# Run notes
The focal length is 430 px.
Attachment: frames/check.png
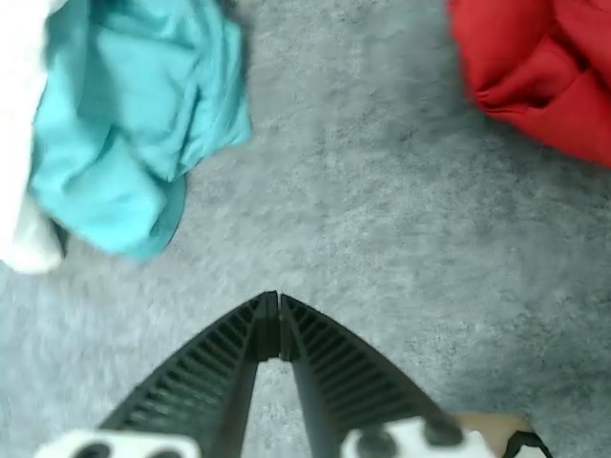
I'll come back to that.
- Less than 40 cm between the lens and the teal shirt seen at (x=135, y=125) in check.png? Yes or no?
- Yes
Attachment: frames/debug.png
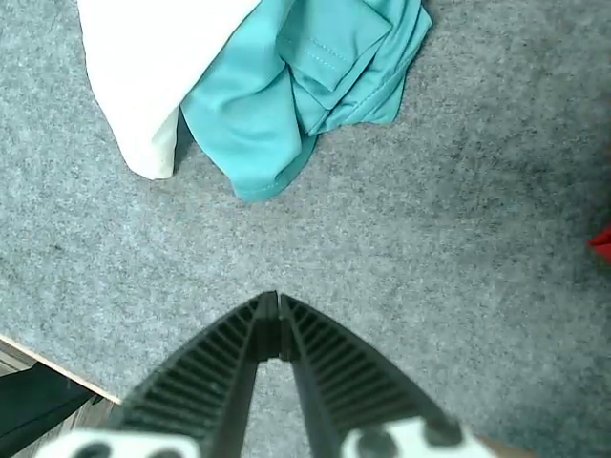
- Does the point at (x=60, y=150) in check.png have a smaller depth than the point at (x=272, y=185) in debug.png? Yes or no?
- Yes
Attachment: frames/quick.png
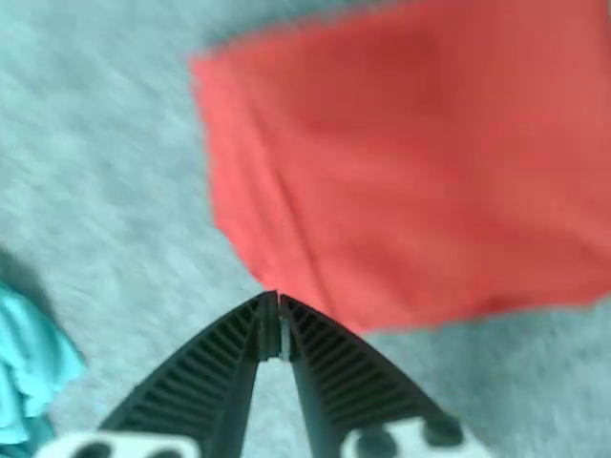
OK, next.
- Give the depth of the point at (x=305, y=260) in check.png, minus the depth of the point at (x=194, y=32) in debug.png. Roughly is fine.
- 4 cm
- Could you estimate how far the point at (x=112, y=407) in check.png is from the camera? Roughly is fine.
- 28 cm
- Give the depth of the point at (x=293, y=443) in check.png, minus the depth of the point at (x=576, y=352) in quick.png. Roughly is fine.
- 4 cm
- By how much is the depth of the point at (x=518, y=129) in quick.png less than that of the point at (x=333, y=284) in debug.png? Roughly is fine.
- 7 cm
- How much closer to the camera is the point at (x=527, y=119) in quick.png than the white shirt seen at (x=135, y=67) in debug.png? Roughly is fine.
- 3 cm
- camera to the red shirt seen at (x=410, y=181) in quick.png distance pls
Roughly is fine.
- 20 cm
